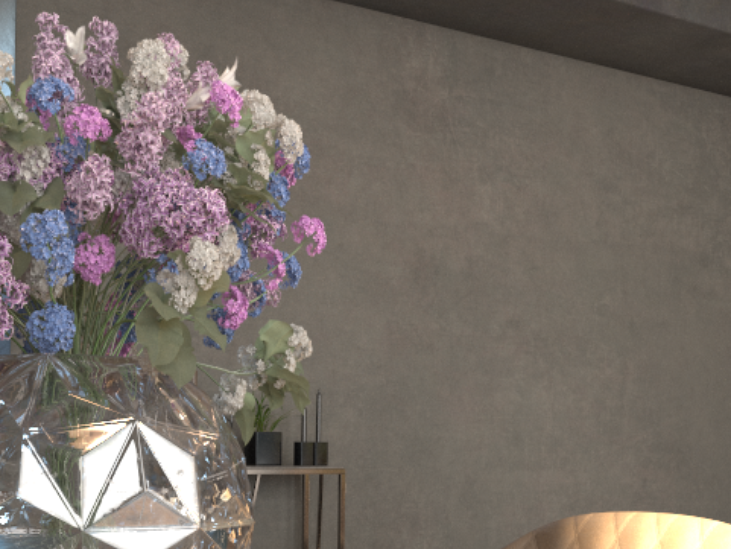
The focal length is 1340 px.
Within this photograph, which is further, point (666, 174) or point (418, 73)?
point (666, 174)

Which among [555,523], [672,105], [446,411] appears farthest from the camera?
[672,105]

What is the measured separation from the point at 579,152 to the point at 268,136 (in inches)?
228

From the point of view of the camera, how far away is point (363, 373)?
18.7ft

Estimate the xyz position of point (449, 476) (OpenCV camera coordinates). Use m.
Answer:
(0.37, 0.89, 5.88)

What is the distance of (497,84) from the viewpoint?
623 centimetres

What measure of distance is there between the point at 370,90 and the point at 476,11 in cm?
57

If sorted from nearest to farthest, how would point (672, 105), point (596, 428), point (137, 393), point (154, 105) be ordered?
1. point (154, 105)
2. point (137, 393)
3. point (596, 428)
4. point (672, 105)

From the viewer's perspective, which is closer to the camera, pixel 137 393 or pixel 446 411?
pixel 137 393

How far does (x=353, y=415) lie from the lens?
5.64 m

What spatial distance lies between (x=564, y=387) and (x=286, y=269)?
547cm

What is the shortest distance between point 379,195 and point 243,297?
499 centimetres

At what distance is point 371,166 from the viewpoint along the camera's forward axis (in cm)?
581

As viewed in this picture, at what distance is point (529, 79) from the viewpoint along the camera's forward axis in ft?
20.8

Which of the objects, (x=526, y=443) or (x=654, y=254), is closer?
(x=526, y=443)

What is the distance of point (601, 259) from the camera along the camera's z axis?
6486 millimetres

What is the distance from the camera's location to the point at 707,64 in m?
6.52

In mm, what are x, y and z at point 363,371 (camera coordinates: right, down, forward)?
(-6, 412, 5692)

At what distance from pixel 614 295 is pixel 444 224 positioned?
3.47 feet

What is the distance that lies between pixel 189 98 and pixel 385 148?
16.7 feet

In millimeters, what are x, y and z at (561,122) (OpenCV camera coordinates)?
(931, -716, 6424)

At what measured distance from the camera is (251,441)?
521cm

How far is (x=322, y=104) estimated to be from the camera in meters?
5.72
